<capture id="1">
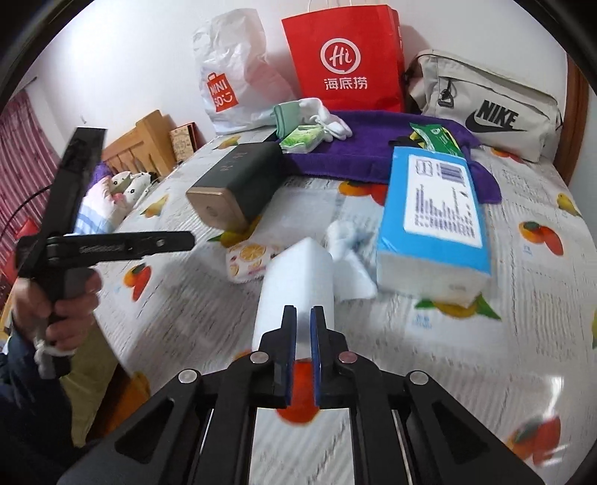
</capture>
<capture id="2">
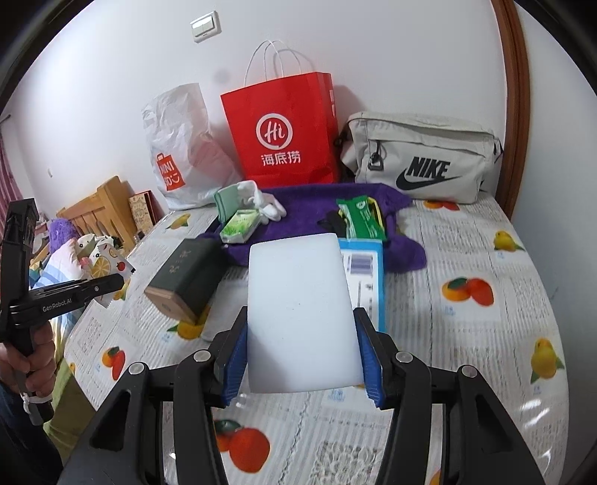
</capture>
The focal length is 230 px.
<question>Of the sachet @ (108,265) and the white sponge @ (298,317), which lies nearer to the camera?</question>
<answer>The white sponge.</answer>
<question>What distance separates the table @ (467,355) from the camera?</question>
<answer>7.7 inches.</answer>
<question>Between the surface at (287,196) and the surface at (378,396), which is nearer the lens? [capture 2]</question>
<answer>The surface at (378,396).</answer>
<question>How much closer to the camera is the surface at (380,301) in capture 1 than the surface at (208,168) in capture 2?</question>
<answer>12.3 inches.</answer>
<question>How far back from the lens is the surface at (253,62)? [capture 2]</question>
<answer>17.1 inches.</answer>
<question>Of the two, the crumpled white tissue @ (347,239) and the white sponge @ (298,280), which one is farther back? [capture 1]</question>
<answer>The crumpled white tissue.</answer>
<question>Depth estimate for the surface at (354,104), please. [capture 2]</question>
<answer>18.5 inches.</answer>
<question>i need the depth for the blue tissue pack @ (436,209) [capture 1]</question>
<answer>6.2 inches.</answer>
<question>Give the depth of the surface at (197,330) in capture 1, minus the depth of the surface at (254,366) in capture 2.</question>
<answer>4.1 inches.</answer>
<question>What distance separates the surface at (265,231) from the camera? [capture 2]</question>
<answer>16.9 inches.</answer>
